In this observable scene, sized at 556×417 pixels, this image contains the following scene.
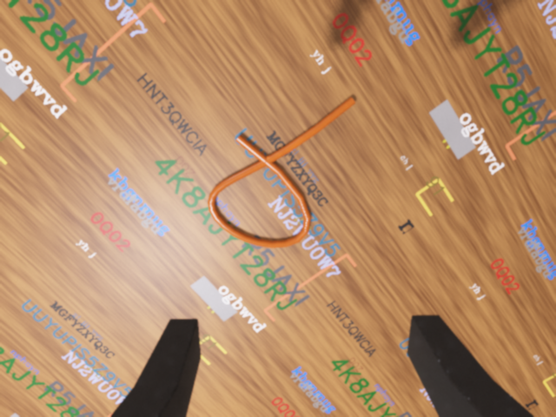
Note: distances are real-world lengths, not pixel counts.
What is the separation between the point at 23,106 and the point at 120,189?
0.291 ft

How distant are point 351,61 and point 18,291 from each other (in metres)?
0.330

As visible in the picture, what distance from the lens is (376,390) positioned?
1.226ft

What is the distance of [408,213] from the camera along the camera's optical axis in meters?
0.317

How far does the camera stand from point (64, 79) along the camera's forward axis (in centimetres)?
27.9

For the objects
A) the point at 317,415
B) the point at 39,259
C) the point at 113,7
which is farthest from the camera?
the point at 317,415

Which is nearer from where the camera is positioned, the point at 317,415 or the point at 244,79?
the point at 244,79

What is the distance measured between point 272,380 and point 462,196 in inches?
9.35

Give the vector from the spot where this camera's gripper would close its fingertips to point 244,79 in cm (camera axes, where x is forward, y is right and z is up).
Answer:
(16.3, -3.3, 13.3)

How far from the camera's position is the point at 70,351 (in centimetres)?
35.2

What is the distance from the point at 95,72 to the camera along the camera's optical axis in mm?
278

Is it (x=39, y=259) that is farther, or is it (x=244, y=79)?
(x=39, y=259)

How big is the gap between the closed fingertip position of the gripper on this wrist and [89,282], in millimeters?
272

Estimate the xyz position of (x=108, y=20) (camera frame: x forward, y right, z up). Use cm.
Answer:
(26.8, -11.7, 13.0)

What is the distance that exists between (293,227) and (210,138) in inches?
3.79

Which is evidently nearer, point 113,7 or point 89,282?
point 113,7

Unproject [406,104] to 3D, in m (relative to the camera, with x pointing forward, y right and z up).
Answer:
(0.290, 0.096, 0.077)

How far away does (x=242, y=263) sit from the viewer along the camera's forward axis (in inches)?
12.93

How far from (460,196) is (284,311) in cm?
17.6

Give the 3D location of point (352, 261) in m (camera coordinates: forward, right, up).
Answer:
(0.330, 0.063, -0.045)

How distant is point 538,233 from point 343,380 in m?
0.216

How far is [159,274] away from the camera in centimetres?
33.0

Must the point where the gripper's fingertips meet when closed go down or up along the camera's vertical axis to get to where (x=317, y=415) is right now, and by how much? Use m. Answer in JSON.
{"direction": "down", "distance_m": 0.164}

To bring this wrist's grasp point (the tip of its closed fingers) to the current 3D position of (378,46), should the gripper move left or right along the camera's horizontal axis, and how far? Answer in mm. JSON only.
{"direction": "right", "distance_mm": 63}

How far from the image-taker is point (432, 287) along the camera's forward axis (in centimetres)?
33.9

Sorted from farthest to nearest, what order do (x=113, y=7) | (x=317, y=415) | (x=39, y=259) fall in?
1. (x=317, y=415)
2. (x=39, y=259)
3. (x=113, y=7)

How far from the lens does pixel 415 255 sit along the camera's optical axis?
0.330 m
